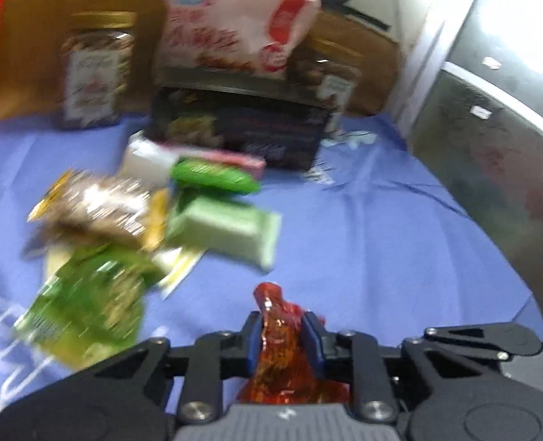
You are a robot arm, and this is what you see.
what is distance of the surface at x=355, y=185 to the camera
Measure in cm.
36.7
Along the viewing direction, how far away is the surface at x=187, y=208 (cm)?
22.1
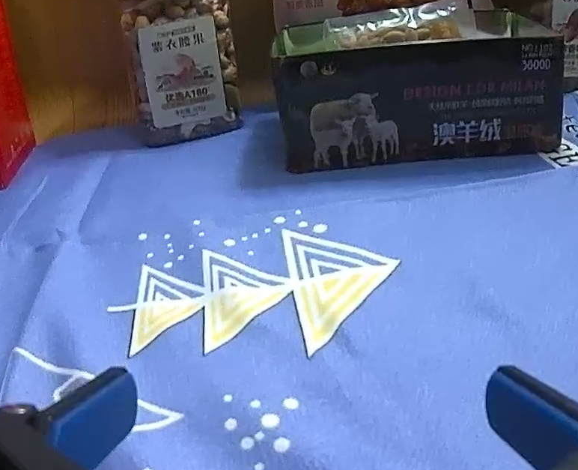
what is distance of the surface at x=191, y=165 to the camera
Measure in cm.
42.3
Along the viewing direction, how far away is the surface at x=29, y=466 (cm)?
7.5
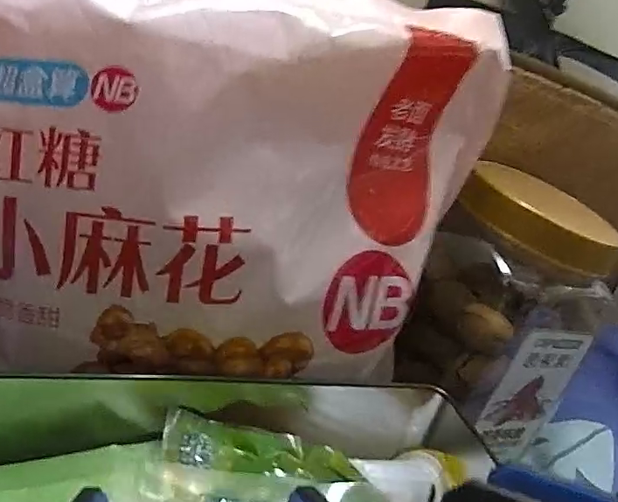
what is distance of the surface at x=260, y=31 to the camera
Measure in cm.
21.9
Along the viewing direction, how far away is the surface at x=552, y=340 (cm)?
31.7
